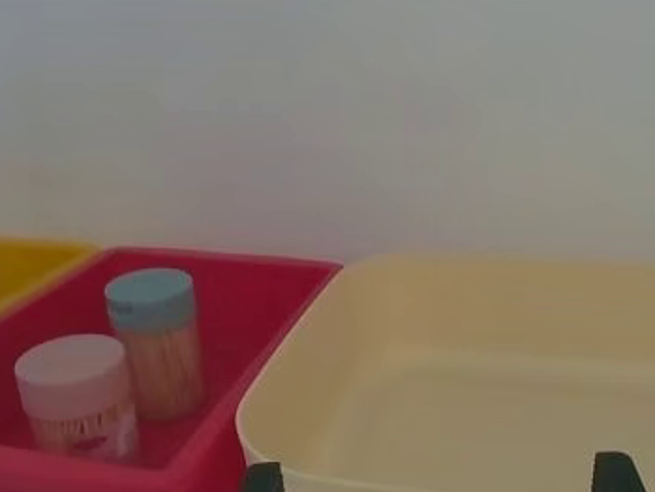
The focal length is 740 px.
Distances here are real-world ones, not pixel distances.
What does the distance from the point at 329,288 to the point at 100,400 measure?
14.8 centimetres

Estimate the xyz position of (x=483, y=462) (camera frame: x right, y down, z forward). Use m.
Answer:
(0.087, 0.121, 0.399)

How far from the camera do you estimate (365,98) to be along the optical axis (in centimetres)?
51.9

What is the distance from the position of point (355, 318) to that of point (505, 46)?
200mm

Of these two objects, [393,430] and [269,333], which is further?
[269,333]

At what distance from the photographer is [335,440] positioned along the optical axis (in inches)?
16.50

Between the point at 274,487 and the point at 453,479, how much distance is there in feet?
0.83

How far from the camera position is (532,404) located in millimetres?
443

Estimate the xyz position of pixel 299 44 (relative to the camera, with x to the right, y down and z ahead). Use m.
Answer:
(-0.017, -0.136, 0.519)

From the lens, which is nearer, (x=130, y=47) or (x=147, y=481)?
(x=147, y=481)

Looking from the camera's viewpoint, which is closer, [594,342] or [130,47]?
[594,342]

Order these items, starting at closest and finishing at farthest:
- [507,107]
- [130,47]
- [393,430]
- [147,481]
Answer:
[147,481]
[393,430]
[507,107]
[130,47]

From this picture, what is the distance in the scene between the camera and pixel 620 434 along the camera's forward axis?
1.347 ft

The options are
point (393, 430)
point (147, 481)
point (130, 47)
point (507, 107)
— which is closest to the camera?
point (147, 481)

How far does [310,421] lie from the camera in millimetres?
400

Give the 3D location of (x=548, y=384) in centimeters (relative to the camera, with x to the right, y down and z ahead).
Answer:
(14.3, 8.9, 46.0)

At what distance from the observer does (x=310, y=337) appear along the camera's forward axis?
40.2cm

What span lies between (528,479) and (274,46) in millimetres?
331

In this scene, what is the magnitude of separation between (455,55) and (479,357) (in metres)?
0.20

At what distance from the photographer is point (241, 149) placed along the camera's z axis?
55.9cm

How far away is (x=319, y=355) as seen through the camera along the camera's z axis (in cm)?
41.8

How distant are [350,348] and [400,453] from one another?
0.08 meters

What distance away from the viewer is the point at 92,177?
1.984ft
